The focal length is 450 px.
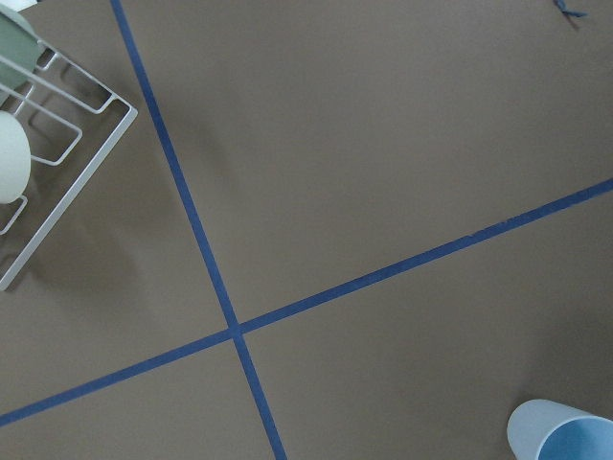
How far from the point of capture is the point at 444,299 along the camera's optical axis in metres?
0.404

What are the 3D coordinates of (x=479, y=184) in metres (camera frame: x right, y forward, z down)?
(0.159, 0.411, -0.044)

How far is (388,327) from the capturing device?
15.99 inches

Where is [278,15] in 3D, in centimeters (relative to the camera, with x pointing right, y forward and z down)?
(-2.9, 44.4, -21.6)

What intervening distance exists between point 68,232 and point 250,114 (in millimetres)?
215

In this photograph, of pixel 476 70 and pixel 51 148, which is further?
pixel 51 148

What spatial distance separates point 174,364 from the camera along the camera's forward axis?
0.420m

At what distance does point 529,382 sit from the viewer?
39.1 centimetres

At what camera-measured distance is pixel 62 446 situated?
0.423 m

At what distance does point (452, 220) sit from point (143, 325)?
30.8cm

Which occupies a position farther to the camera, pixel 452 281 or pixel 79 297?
pixel 79 297

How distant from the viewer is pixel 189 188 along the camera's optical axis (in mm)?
435

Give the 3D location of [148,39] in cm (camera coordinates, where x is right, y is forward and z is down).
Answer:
(-16.1, 45.3, -19.6)

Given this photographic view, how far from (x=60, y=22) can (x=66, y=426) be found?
16.10 inches

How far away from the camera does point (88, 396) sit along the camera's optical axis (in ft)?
1.395

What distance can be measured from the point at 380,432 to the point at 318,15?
39.9 centimetres

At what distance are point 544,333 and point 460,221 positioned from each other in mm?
122

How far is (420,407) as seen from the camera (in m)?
0.397

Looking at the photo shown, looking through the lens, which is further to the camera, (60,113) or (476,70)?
(60,113)

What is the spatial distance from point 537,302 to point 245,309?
26.5cm

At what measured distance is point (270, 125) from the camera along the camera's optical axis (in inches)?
17.09
